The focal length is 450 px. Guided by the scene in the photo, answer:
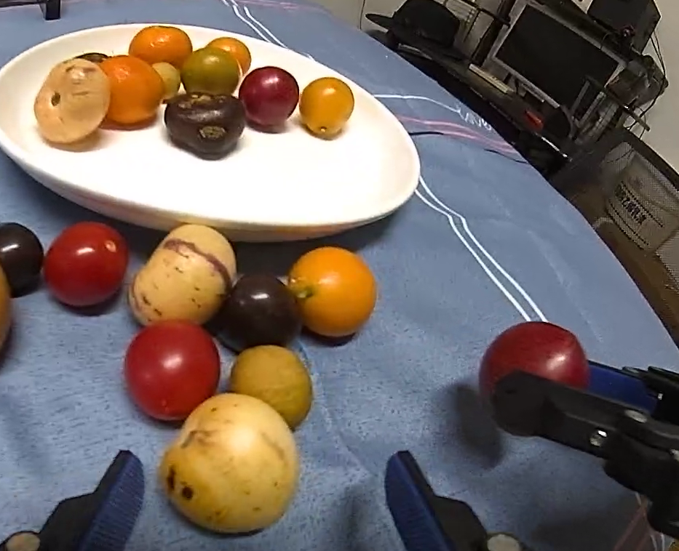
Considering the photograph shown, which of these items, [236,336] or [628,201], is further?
[628,201]

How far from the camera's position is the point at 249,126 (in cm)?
27.3

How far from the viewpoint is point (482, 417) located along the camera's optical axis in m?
0.185

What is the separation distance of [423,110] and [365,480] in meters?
0.361

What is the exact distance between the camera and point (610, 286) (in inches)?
13.65

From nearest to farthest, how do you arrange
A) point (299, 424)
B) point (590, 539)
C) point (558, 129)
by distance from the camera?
point (299, 424) < point (590, 539) < point (558, 129)

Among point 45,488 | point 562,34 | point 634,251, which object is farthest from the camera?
point 562,34

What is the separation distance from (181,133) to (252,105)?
5.7 cm

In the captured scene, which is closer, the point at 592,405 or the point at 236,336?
the point at 592,405

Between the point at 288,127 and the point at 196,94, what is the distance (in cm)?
7.5

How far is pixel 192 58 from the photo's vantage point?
0.255m

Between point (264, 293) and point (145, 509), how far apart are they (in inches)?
3.15

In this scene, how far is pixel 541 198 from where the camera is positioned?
0.401 m

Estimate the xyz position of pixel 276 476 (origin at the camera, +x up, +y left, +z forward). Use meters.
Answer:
(-0.050, 0.015, 0.103)

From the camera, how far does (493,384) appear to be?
14.6cm

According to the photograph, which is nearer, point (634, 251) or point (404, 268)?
point (404, 268)

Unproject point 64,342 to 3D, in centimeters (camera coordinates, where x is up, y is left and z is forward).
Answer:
(-2.1, 9.4, 13.2)

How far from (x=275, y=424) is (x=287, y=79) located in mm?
222

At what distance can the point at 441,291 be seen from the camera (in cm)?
23.4

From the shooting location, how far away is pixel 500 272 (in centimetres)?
27.3

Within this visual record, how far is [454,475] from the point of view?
15.8 cm

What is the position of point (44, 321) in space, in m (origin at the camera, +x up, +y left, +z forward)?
(-0.014, 0.104, 0.134)

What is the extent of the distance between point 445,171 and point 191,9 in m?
0.349
